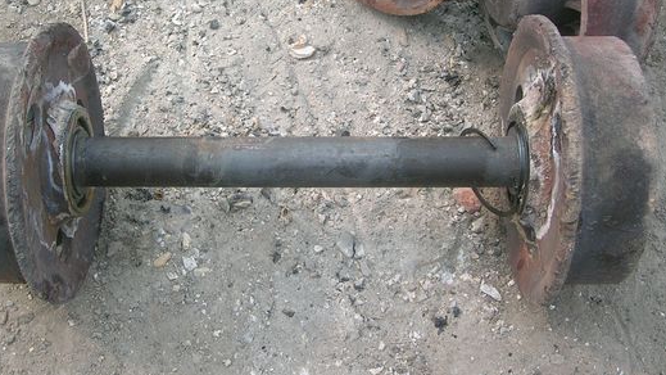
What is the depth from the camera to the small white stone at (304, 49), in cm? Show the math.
Edge pixels: (289, 54), (308, 38)
Actual size across the view ≈ 4.0 cm
Size in the image = √((308 − 289)² + (54 − 38)²) = 25 px
Focal length ≈ 780 px
Depth = focal length × actual size / size in the image = 780 × 4.0 / 25 = 124.8 cm
